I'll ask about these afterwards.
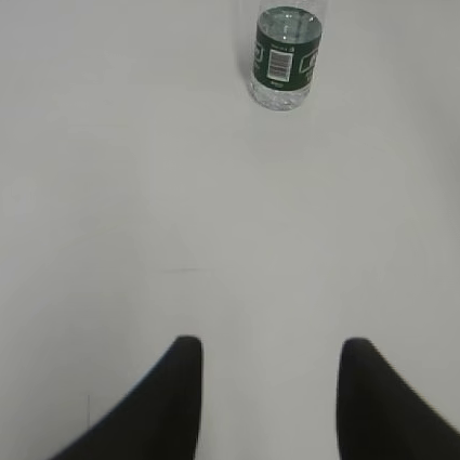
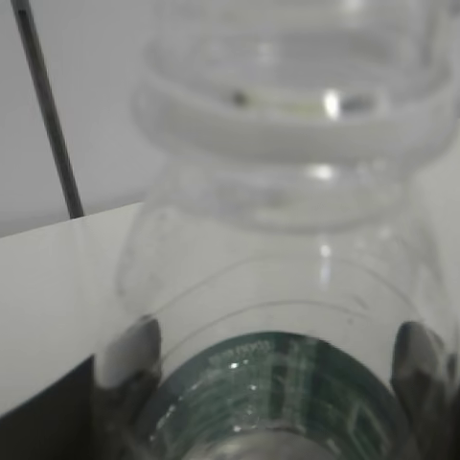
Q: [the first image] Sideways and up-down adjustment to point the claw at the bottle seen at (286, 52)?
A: 1.3 cm right and 4.2 cm up
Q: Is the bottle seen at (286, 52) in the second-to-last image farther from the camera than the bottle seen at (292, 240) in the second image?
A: yes
